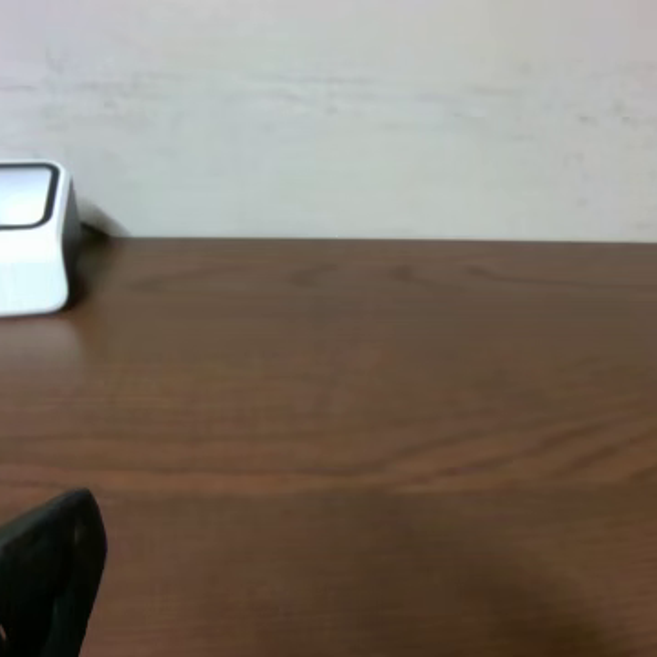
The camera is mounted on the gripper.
What's the range from the camera to the small white scanner at [0, 241] (inches)? Round it. Leave out the unit.
Answer:
17
what's the side-to-side gap from the fingers to the small white scanner at [0, 241]
(in inches) Round it. Leave out the unit. Count right as positive.
Answer:
-11
